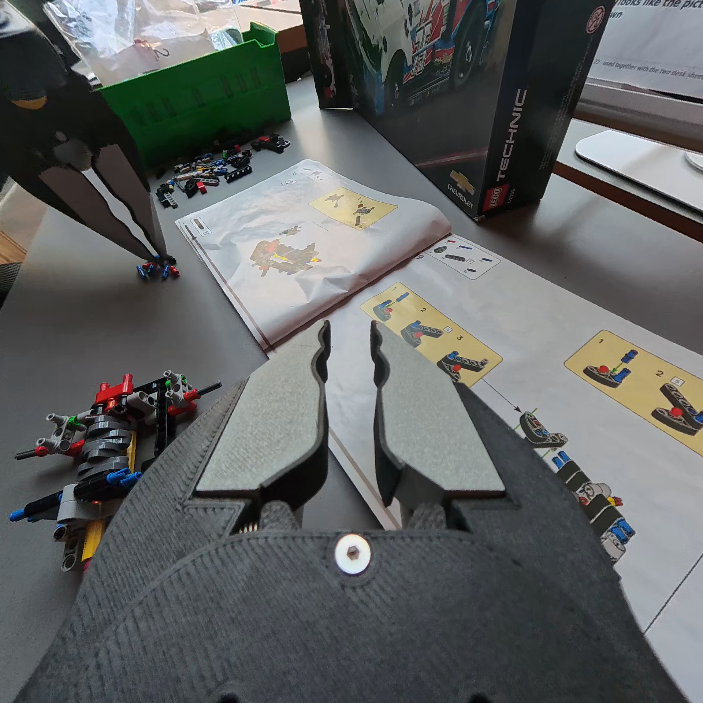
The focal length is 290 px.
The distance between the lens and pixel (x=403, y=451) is 7.2 centimeters.
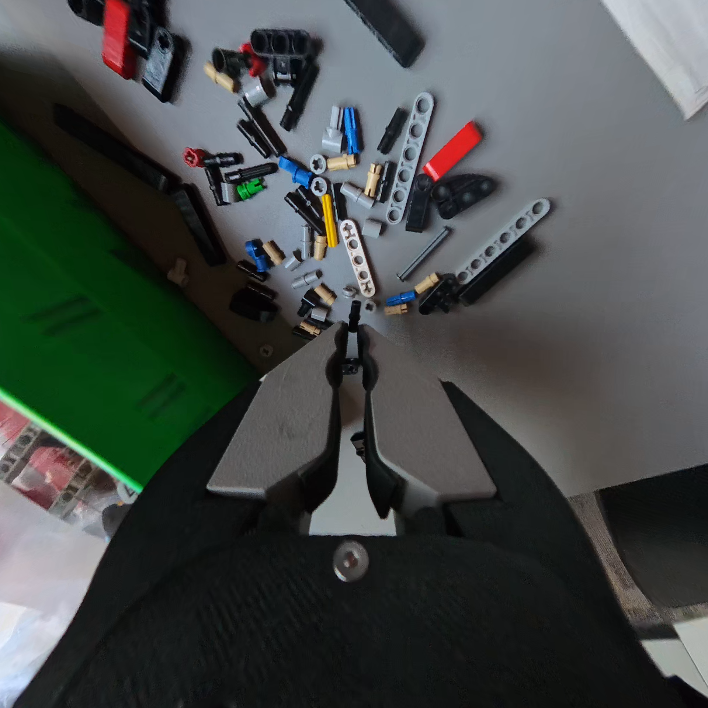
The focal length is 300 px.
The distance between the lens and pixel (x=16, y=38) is 12.7 centimeters.
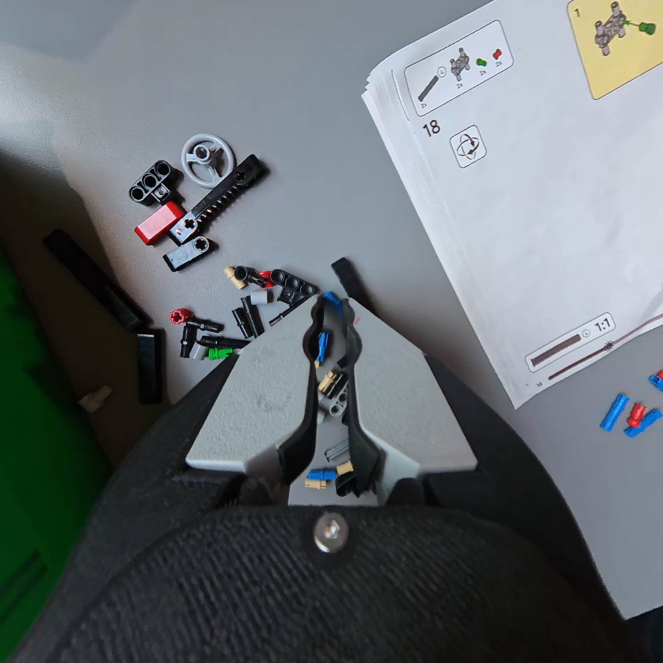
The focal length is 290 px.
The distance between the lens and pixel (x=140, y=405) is 15.7 centimeters.
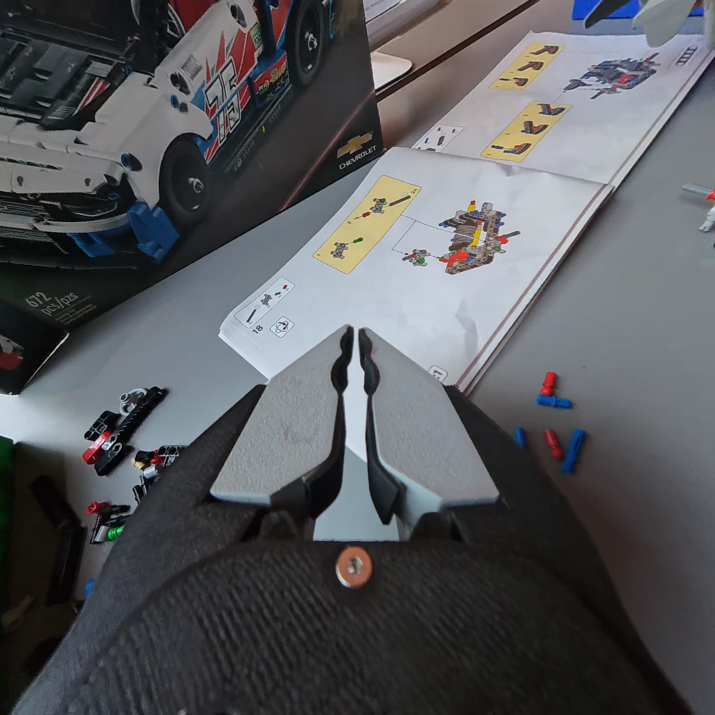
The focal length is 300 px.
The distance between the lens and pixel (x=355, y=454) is 17.7 centimeters.
